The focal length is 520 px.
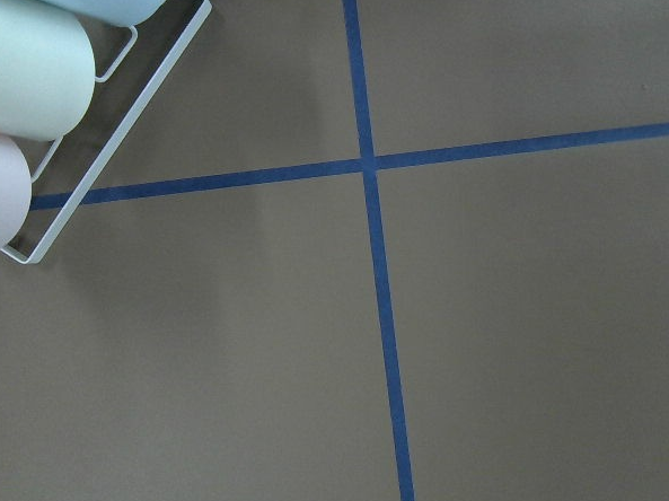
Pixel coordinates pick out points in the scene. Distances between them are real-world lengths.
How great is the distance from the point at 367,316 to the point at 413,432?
0.09 meters

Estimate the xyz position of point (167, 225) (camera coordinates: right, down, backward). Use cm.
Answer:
(-12.1, -1.8, -38.3)

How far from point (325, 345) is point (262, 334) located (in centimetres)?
4.7

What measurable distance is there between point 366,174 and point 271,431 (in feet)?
0.65

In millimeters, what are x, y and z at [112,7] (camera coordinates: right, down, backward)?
(-119, -131, -286)

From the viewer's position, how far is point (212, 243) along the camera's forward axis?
0.38 m

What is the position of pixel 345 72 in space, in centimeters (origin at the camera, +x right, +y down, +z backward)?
(0.8, -12.9, -38.3)

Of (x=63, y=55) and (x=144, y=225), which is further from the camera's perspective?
(x=144, y=225)

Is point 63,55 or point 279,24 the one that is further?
point 279,24

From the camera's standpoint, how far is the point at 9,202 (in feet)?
0.93

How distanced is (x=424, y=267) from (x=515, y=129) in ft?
0.40

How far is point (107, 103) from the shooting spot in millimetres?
382

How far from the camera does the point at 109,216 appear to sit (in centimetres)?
38.3

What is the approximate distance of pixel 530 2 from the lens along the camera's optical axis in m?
0.38

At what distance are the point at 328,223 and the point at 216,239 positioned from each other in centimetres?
8.2

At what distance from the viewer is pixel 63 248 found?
38.3 centimetres

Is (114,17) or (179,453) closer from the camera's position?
(114,17)

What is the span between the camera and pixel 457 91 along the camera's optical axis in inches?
15.03

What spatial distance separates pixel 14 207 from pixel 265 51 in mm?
198

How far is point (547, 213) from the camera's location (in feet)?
1.25

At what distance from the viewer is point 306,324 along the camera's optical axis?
15.01 inches
